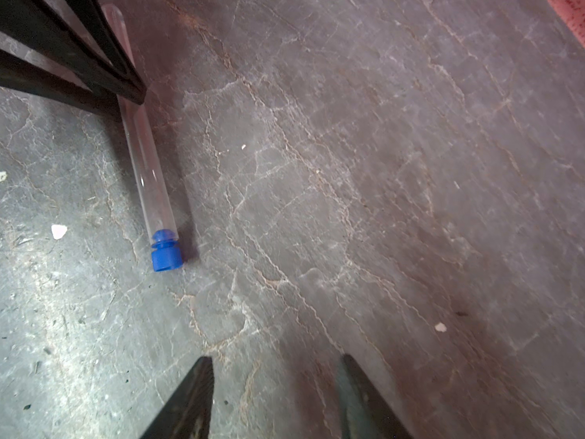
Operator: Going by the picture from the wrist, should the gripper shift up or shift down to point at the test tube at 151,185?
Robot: Up
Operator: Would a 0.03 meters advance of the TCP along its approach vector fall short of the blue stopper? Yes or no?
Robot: Yes
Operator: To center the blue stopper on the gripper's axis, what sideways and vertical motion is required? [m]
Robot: Left 0.060 meters, up 0.008 meters
